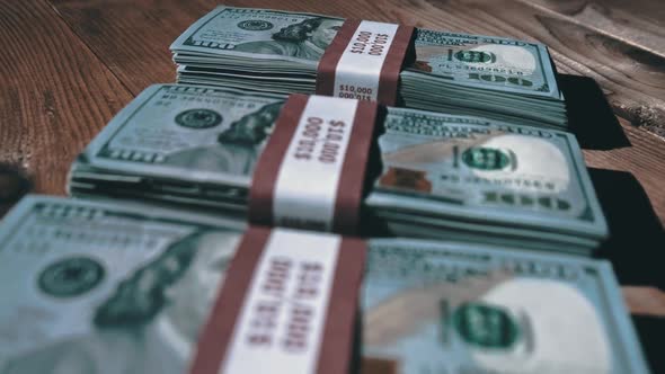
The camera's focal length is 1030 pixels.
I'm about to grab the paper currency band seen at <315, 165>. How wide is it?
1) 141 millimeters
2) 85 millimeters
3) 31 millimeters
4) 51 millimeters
3) 31 millimeters
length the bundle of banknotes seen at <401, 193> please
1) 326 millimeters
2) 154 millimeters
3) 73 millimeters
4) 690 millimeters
2) 154 millimeters
